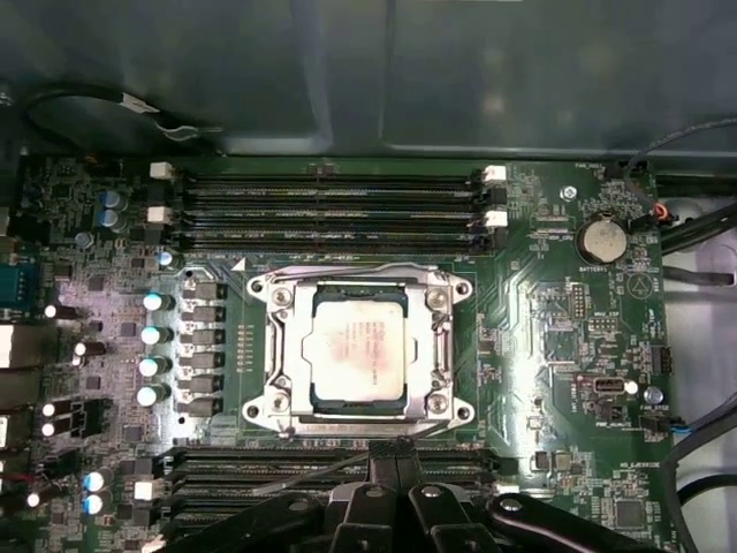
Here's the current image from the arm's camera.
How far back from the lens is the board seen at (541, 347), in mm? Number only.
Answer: 209
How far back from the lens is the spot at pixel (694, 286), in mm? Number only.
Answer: 229
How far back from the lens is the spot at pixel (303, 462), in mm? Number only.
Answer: 199
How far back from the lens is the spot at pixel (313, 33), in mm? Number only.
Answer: 134
